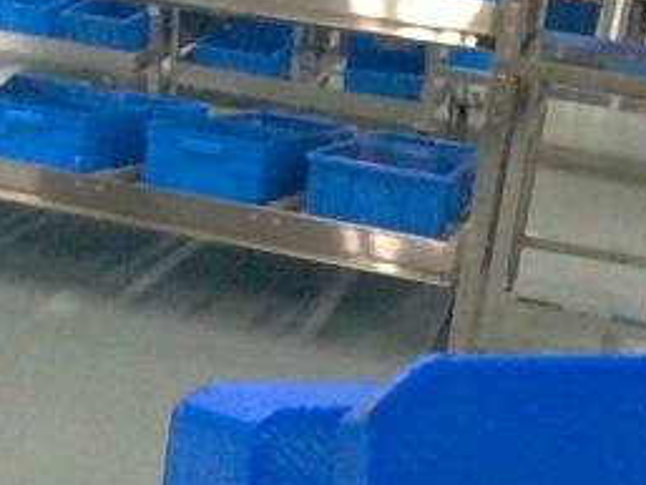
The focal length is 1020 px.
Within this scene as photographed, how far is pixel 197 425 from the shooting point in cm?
6.8

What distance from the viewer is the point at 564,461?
60 millimetres

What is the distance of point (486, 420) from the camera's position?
61mm

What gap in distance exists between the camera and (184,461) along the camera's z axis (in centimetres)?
6.7
